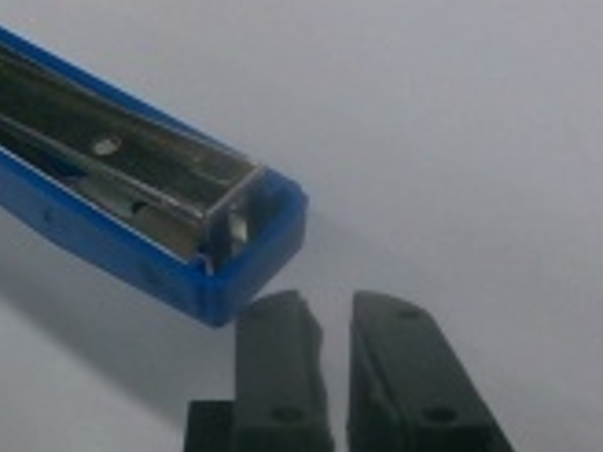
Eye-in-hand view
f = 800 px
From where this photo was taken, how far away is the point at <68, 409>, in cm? 13.4
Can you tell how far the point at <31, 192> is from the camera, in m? 0.128
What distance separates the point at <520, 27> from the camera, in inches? 8.3
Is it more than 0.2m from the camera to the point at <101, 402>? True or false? false
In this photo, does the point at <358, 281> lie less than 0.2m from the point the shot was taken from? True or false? true
